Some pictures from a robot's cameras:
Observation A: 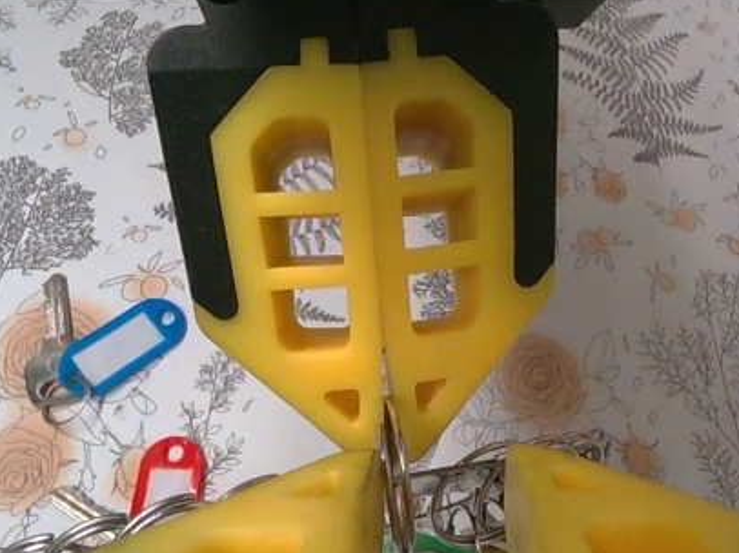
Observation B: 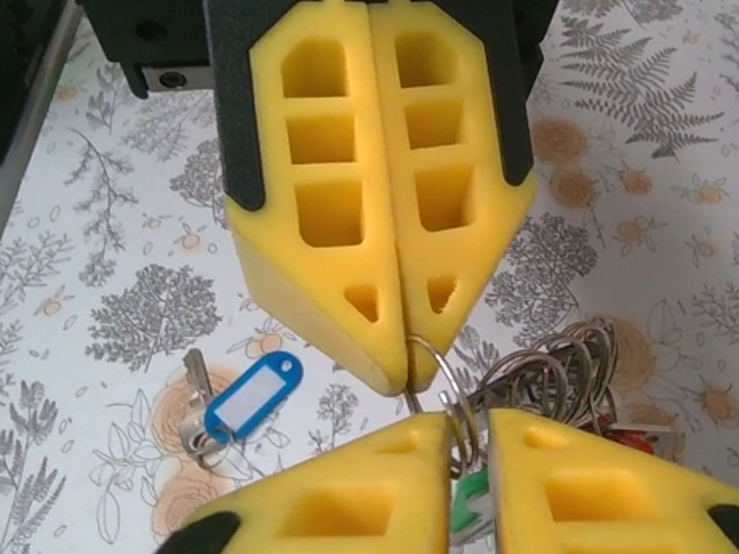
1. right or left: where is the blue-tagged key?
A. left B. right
A
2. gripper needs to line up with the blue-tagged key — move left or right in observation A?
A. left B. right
A
